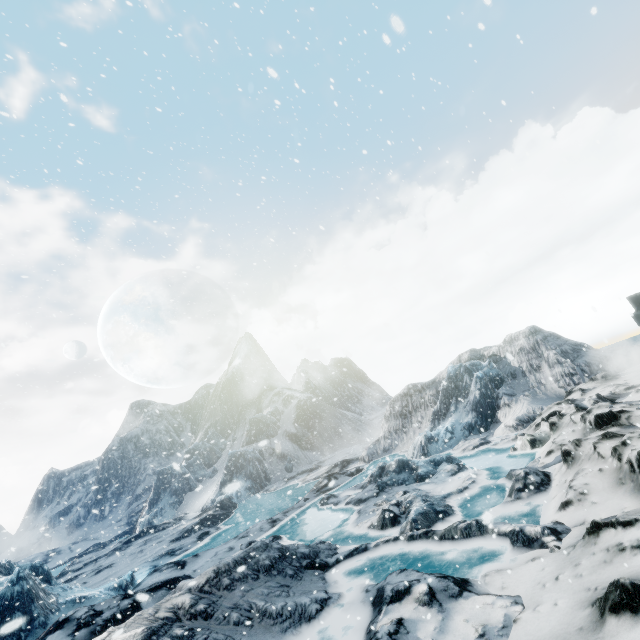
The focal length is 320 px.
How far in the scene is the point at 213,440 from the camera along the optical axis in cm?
6138

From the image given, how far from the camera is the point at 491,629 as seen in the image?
5461 millimetres

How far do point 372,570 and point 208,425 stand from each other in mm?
63368

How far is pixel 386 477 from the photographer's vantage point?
59.1 ft

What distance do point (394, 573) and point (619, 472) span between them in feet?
20.0

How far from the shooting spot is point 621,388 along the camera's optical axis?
49.0 ft

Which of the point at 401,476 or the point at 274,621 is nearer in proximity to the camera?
the point at 274,621

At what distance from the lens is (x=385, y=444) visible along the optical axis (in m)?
30.8

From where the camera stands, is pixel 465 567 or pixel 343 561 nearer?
pixel 465 567

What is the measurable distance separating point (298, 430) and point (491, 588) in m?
47.2

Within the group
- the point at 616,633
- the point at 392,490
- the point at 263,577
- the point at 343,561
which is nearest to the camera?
the point at 616,633

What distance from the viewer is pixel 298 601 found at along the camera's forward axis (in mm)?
8727

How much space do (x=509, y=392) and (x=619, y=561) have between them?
20.2 m

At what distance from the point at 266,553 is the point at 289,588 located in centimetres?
169

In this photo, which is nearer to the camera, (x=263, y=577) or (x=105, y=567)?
(x=263, y=577)

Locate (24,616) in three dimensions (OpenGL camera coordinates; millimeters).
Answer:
(-13000, -13044, -14078)

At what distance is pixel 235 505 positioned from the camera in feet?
116

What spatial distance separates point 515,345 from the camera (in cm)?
2594

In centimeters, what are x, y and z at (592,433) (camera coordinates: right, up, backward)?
(899, -374, -1055)

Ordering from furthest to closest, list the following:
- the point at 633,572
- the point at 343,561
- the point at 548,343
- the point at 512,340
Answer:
the point at 512,340 → the point at 548,343 → the point at 343,561 → the point at 633,572

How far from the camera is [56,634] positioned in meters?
12.0

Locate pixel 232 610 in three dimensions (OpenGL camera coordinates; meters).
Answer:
(-2.42, -8.04, -8.85)

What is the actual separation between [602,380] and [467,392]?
913 centimetres
